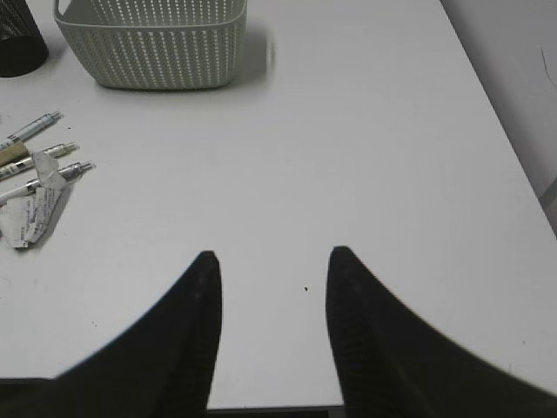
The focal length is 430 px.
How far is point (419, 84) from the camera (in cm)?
51.9
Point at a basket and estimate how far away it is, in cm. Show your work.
Pixel: (147, 43)
Edge pixels: (70, 45), (242, 45)
Size in the image = 242 - 70 = 172 px
True size: about 18.6 cm
Distance = focal length * true size / size in the image = 430 * 18.6 / 172 = 46.5 cm
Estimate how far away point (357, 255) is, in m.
0.378
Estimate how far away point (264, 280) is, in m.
0.364
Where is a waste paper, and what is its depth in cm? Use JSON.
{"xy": [30, 214], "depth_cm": 39.6}
